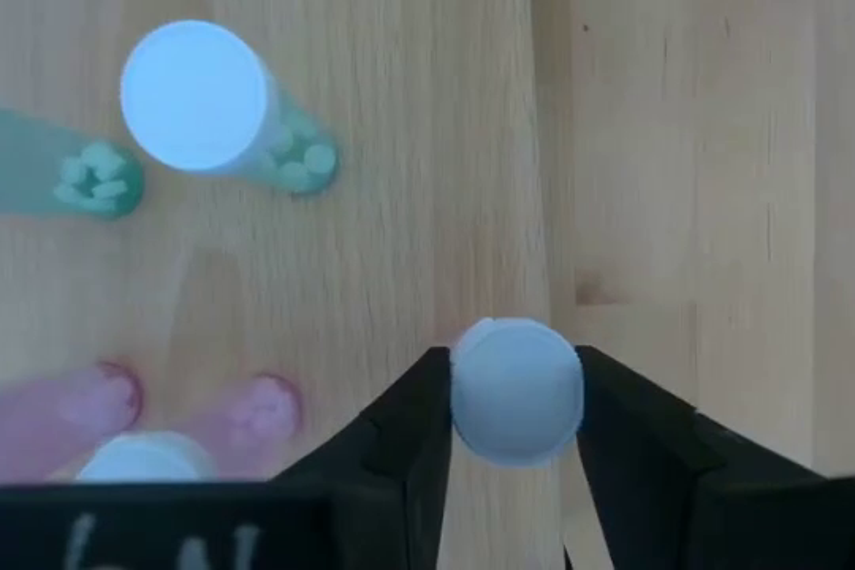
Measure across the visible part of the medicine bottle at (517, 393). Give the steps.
Physical size ≈ 2.6 cm
Edges: (517, 319), (517, 464)
Apparent size = 464 − 319 = 145 px
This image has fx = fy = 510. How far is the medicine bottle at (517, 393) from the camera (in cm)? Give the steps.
Distance from the camera = focal length × physical size / apparent size = 510 × 2.6 / 145 = 9.1 cm
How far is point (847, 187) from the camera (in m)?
0.196
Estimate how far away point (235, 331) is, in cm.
15.5
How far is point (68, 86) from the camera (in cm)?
15.0
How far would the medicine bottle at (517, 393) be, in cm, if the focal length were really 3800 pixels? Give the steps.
Distance from the camera = focal length × physical size / apparent size = 3800 × 2.6 / 145 = 68.1 cm
